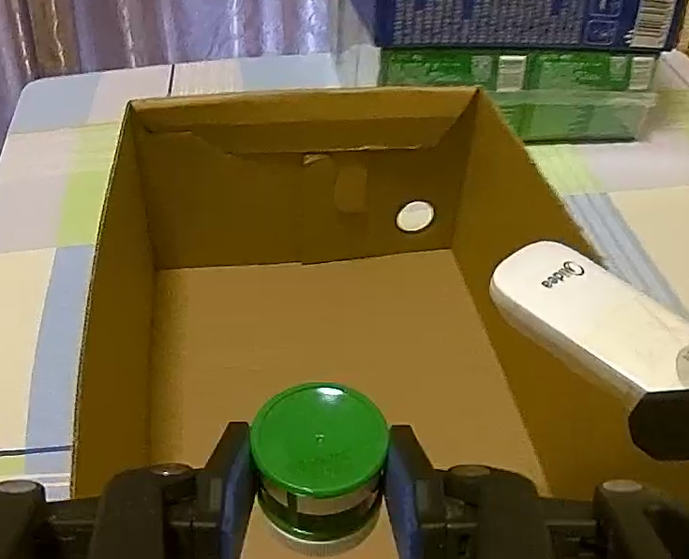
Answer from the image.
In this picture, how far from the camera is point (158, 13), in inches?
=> 57.1 in, roughly.
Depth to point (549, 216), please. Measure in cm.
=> Estimated at 33.3 cm.
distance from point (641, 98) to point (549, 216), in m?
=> roughly 0.337 m
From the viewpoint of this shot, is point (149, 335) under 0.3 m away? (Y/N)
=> N.
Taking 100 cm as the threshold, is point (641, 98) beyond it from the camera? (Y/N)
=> N.
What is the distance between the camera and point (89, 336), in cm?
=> The depth is 25.1 cm.
